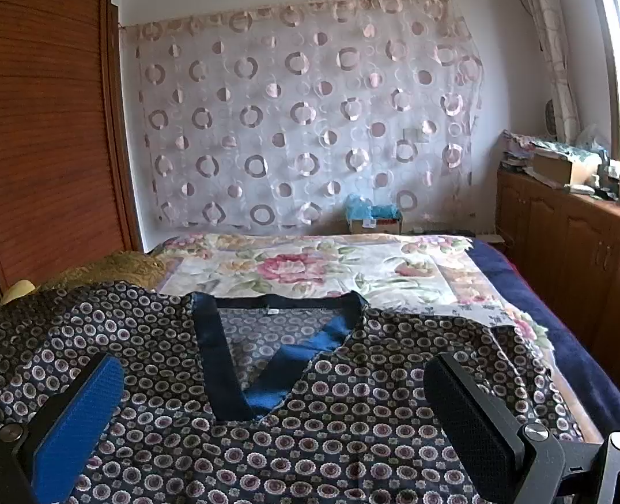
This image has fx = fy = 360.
**Question:** how far away is the spot at 229,290 from the camera in this shot
(Unit: metres)
**Answer:** 1.07

**Question:** Which is farther from the spot the photo was taken from, the spot at 65,31 or the spot at 313,54?
**Answer:** spot at 313,54

**Question:** What's the z-distance of the spot at 282,70 from the camera (metres)?
**Answer:** 1.93

**Question:** What's the z-distance of the spot at 231,109 from the camera (metres)?
**Answer:** 2.02

**Question:** What distance is the spot at 257,284 from the camera at (metres)?
**Answer:** 1.11

